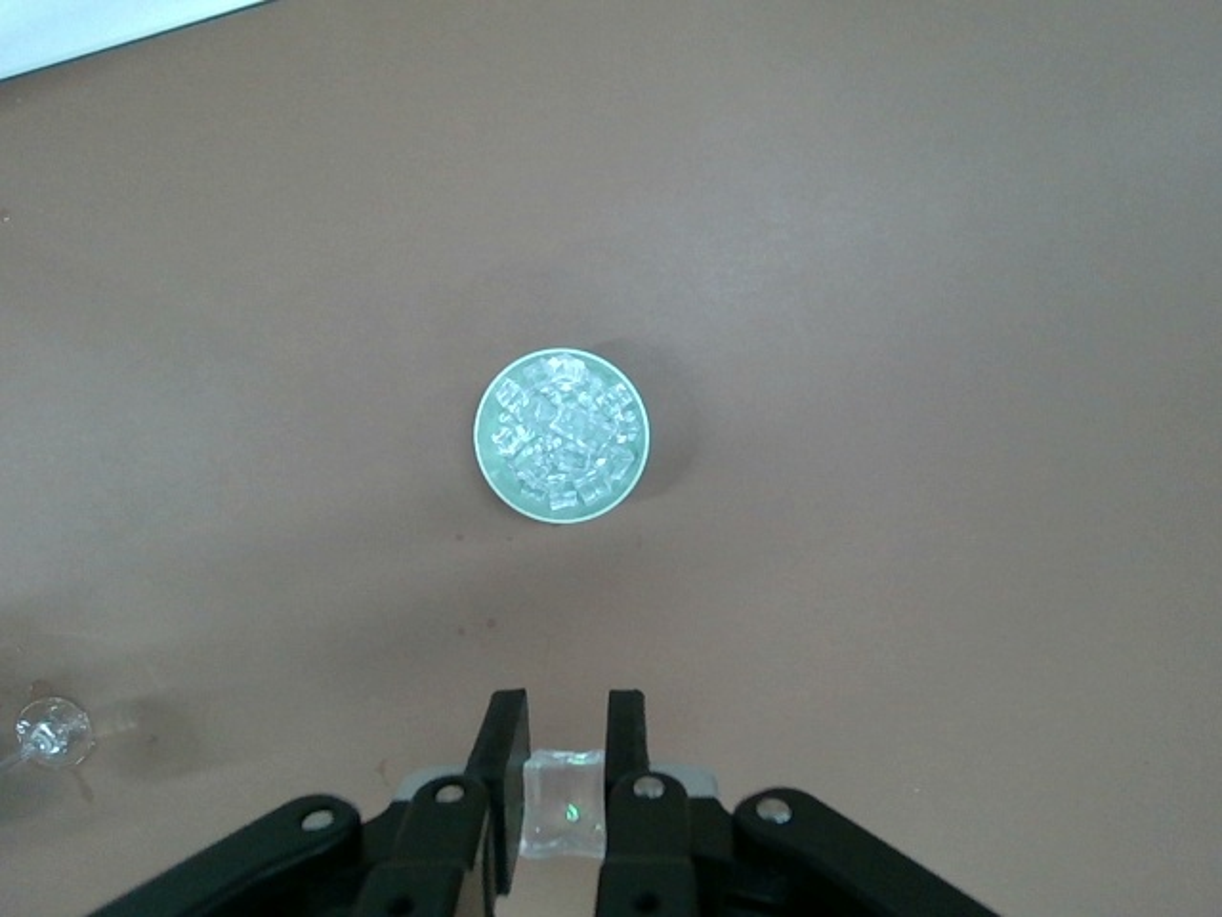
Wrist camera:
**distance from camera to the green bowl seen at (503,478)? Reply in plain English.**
The green bowl seen at (503,478) is at a depth of 0.581 meters.

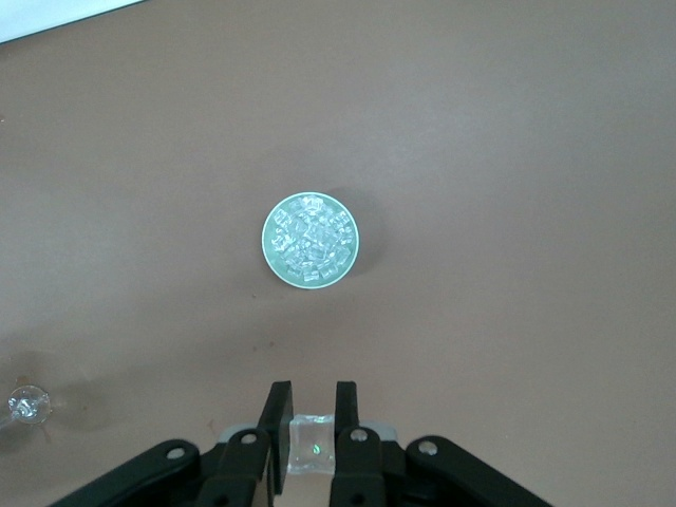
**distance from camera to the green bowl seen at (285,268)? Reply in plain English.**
The green bowl seen at (285,268) is at a depth of 0.583 meters.

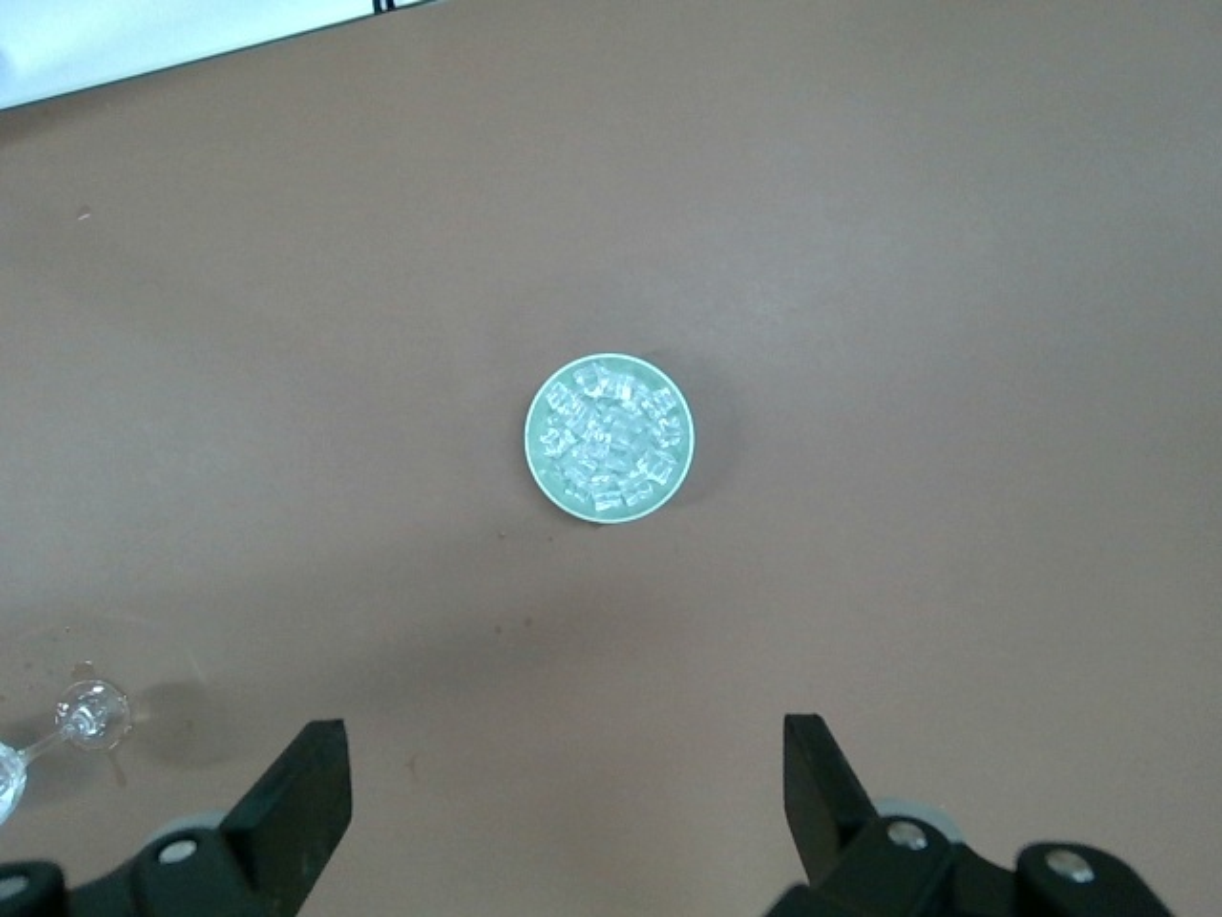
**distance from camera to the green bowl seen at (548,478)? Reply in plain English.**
The green bowl seen at (548,478) is at a depth of 0.601 meters.

